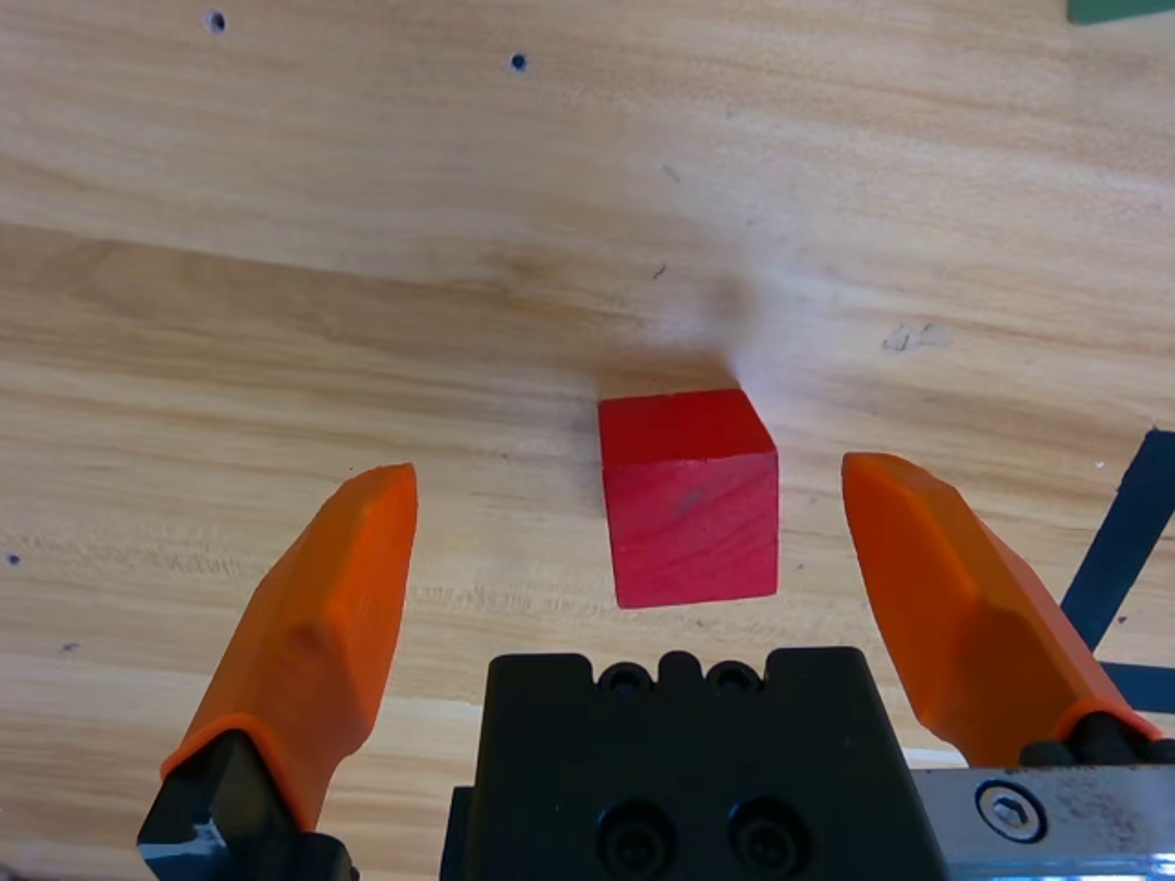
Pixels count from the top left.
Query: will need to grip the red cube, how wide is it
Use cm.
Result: 3.8 cm
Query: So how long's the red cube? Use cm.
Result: 5.5 cm
